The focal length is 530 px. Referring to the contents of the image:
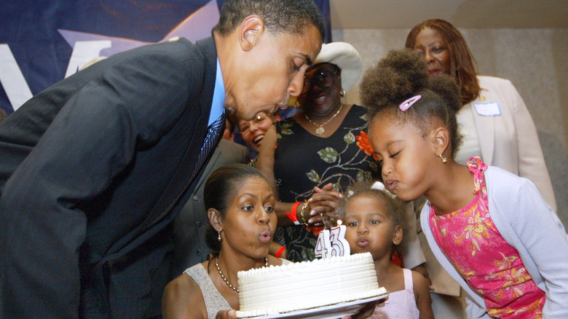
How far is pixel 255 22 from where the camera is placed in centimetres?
181

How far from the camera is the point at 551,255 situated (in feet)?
6.79

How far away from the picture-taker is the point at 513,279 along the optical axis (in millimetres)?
2287

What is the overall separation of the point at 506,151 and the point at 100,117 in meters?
2.66

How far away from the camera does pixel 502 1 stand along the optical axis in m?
5.43

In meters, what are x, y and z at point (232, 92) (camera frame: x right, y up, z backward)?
(-0.18, 0.24, -1.90)

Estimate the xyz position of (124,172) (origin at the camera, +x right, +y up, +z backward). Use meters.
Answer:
(-0.49, -0.04, -1.64)

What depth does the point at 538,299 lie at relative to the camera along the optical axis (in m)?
2.28

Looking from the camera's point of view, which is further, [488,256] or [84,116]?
[488,256]

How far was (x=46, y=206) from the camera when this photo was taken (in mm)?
1255

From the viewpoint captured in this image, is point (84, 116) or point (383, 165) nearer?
point (84, 116)

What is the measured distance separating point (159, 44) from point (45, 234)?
0.68m

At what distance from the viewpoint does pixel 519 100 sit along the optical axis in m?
3.47

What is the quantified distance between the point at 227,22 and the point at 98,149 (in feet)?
2.56

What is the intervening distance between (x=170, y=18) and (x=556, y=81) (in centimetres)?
465

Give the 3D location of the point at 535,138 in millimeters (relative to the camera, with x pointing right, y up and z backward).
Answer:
(1626, 134, -3416)

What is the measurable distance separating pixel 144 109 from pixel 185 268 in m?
2.04

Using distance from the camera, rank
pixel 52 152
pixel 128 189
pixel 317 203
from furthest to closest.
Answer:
pixel 317 203
pixel 128 189
pixel 52 152

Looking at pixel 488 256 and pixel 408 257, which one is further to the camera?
pixel 408 257

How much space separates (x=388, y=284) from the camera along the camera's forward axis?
2.83 metres

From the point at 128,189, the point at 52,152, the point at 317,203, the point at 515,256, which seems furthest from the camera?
the point at 317,203

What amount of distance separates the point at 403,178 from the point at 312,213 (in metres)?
0.67

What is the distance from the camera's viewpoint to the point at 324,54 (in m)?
3.27
